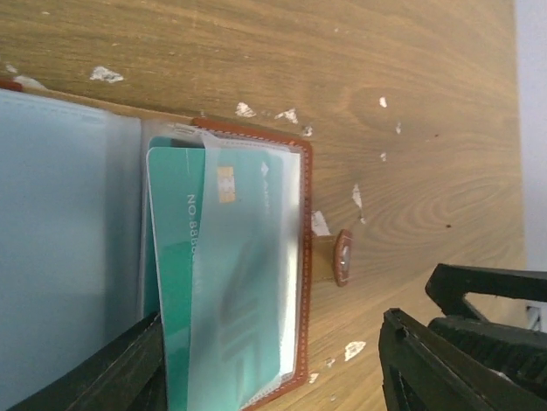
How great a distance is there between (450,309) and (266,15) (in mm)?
146

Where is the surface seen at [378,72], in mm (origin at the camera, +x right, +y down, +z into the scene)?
(60, -76, 197)

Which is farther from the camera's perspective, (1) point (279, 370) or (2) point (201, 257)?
(1) point (279, 370)

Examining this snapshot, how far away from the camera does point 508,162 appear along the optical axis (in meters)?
0.397

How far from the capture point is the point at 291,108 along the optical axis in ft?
0.483

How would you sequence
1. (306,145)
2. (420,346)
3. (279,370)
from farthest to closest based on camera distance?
(306,145), (279,370), (420,346)

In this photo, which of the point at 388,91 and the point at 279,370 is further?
the point at 388,91

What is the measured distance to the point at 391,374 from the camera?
90mm

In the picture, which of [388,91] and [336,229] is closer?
[336,229]

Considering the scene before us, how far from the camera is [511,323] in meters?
0.403

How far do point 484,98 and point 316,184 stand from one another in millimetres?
273

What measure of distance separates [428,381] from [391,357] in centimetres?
2.2

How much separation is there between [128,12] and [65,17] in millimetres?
18

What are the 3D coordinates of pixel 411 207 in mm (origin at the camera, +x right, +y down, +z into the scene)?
(90, 1, 223)

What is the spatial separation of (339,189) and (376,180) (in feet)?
0.115

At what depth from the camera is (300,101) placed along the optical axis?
0.495 ft

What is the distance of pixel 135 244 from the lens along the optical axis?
9.8 centimetres

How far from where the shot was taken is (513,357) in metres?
0.088

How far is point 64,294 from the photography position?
85mm

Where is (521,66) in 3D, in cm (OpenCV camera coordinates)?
(32.1, -17.9, 44.1)

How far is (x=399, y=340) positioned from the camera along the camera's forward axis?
84 mm

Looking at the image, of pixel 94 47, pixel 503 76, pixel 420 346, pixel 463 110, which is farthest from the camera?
pixel 503 76
